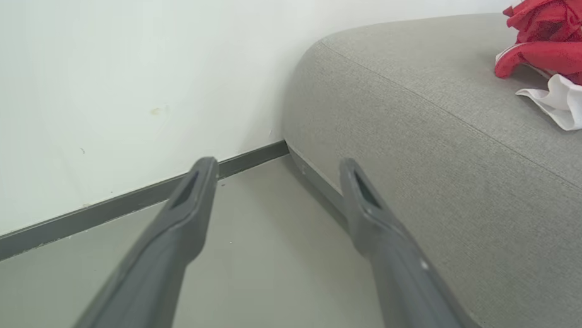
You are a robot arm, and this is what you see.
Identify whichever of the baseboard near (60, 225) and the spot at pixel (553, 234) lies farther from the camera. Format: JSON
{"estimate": "baseboard near (60, 225)"}

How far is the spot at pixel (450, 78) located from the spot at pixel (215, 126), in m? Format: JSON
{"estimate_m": 0.419}

